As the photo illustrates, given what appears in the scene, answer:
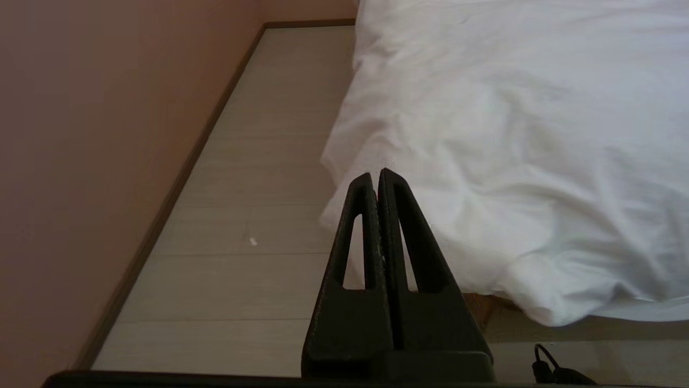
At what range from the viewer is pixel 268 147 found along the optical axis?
1.34 metres

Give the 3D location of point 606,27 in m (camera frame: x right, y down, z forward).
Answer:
(0.324, -0.214, 0.434)

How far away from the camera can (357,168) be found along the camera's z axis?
0.48 meters

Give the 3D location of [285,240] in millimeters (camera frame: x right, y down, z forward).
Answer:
(-173, 117, 1008)

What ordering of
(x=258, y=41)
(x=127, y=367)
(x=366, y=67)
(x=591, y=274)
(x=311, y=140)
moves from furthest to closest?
(x=258, y=41) → (x=311, y=140) → (x=127, y=367) → (x=366, y=67) → (x=591, y=274)

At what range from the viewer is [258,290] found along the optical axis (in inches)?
35.08

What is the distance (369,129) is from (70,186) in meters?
0.67

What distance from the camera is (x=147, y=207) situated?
1002mm

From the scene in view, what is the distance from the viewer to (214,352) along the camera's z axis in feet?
2.58

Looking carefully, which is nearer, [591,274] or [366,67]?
[591,274]

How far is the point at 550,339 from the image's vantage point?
29.90 inches

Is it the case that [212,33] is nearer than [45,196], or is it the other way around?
[45,196]

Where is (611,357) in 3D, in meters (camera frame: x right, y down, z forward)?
(0.556, 0.331, 0.731)

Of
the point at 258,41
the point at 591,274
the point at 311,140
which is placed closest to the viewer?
the point at 591,274

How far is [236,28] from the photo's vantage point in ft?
5.88

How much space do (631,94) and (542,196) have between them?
0.450ft

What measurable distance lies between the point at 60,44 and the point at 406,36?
708 millimetres

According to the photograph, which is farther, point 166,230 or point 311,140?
point 311,140

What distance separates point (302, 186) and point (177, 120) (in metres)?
0.48

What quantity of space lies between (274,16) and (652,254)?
2497mm

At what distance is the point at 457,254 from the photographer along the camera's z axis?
1.142 ft

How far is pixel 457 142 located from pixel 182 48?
3.886ft

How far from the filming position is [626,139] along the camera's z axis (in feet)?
1.14
